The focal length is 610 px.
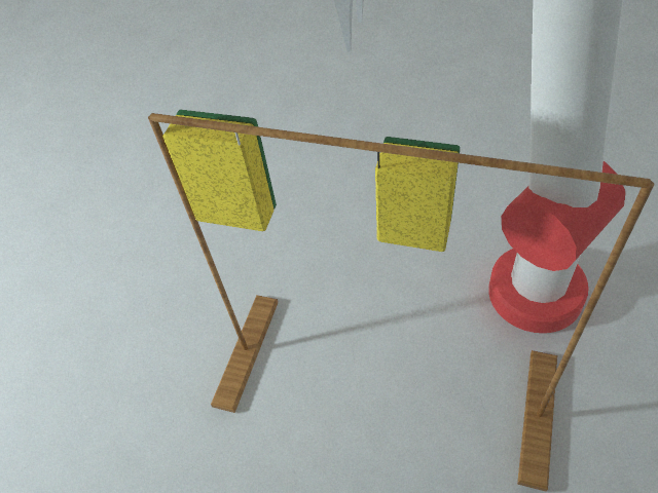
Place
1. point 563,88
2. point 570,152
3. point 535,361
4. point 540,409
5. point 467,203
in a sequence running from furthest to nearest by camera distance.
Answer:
point 467,203
point 535,361
point 540,409
point 570,152
point 563,88

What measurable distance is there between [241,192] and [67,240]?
0.52 metres

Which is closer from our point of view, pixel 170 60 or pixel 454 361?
pixel 454 361

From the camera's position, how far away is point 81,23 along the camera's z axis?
4.257 feet

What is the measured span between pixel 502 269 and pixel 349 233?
0.734ft

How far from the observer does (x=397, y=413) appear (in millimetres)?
713

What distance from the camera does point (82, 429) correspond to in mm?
734

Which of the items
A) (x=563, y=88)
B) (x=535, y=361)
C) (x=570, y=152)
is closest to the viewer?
(x=563, y=88)

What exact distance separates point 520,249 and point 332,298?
10.25 inches

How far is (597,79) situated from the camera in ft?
1.69

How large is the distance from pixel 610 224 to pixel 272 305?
482mm

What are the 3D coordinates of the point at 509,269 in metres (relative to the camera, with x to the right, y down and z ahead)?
(0.231, 0.030, 0.781)

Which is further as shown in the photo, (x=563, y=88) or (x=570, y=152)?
(x=570, y=152)

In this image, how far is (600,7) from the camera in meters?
0.47

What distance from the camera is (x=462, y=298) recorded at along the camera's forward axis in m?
0.80

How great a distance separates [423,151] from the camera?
421 millimetres

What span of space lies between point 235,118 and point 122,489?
0.45 m

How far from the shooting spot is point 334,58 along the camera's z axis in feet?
3.76

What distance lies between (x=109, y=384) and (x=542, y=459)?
521 mm

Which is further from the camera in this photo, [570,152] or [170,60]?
[170,60]

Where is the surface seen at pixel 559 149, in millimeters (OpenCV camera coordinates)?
(215, -90, 569)

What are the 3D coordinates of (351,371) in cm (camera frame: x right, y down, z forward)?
(2.7, 15.4, 75.1)

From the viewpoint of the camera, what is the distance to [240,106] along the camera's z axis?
1.08 metres
